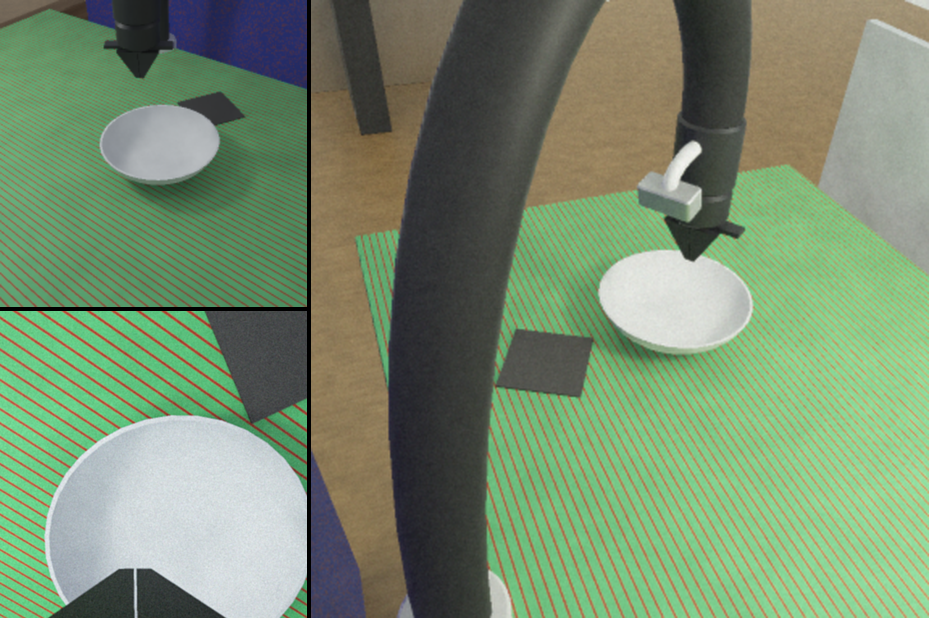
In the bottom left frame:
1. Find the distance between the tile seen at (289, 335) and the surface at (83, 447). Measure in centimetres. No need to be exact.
18
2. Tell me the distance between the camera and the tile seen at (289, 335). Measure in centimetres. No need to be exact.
22
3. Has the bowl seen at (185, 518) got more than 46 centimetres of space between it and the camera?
Nope.
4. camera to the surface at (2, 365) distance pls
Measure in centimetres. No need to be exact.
21
